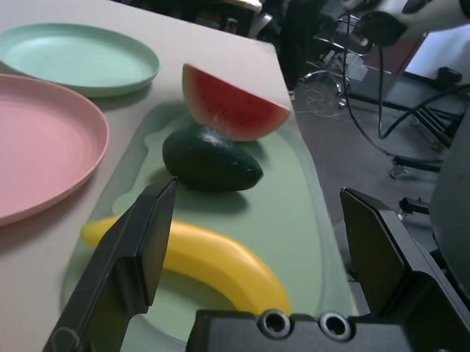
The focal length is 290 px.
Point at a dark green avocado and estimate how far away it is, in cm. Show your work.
Pixel: (206, 161)
Edge pixels: (171, 134), (243, 189)
Size in pixels = √((243 - 171)² + (189 - 134)²) = 91 px
Physical size ≈ 8.1 cm
Distance from the camera = focal length × physical size / size in pixels = 290 × 8.1 / 91 = 25.8 cm
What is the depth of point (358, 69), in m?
3.082
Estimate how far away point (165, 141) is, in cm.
26.1
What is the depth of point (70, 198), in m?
0.241
